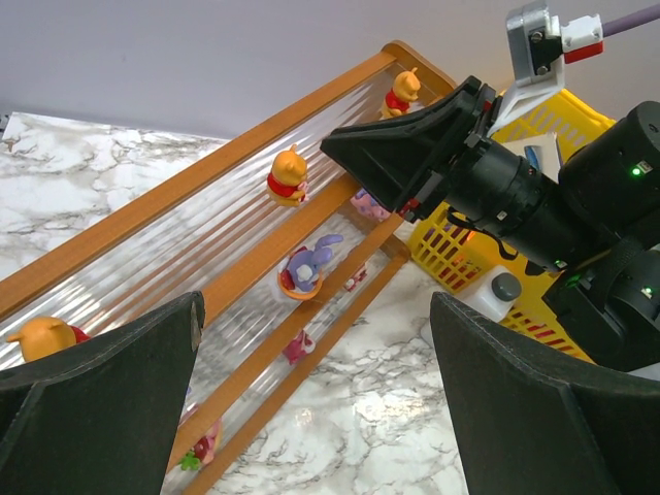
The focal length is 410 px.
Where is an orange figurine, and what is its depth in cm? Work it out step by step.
Pixel: (402, 95)
Edges: (392, 88), (414, 100)
Apparent size = √((414 - 392)² + (100 - 88)²) = 25 px
Real size ≈ 2.5 cm
Distance from the camera = focal length · real size / apparent size = 410 · 2.5 / 25 = 41.0 cm
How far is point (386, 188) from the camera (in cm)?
32.0
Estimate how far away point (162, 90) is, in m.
0.620
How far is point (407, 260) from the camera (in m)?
0.675
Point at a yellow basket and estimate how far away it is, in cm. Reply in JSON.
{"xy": [455, 255], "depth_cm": 61.0}
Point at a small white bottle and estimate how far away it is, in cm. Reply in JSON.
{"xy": [491, 296], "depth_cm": 50.4}
